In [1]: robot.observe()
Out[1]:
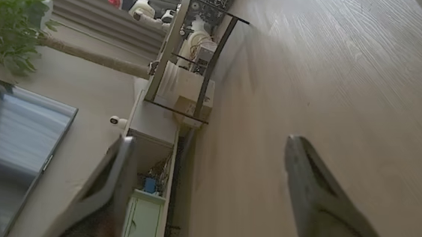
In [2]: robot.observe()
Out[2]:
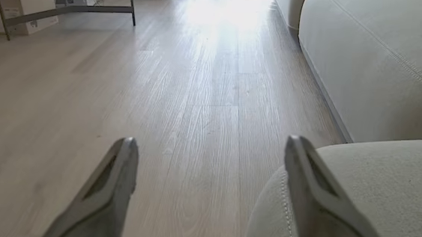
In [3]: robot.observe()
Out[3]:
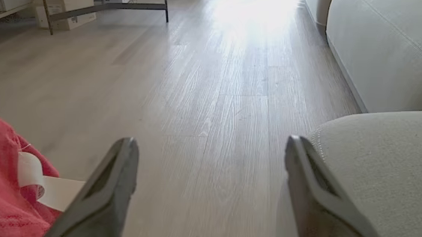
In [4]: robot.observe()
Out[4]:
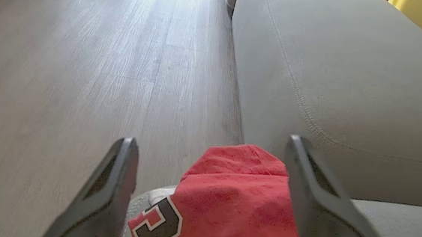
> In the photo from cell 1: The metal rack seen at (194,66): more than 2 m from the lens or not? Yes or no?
Yes.
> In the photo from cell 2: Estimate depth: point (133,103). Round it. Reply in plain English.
The image puts point (133,103) at a depth of 1.3 m.
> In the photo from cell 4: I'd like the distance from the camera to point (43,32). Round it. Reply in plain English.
In camera coordinates, point (43,32) has a depth of 1.4 m.
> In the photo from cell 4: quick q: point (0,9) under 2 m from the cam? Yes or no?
Yes.
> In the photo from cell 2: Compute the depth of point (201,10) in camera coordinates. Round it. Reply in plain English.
The camera depth at point (201,10) is 2.6 m.
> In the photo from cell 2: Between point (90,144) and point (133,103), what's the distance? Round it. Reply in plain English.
The distance separating point (90,144) and point (133,103) is roughly 0.3 m.
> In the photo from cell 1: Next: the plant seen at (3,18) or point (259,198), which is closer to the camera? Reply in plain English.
Between the plant seen at (3,18) and point (259,198), the one closer to the camera is point (259,198).
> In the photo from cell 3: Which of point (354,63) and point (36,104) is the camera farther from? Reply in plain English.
Out of point (354,63) and point (36,104), the one further from the camera is point (36,104).
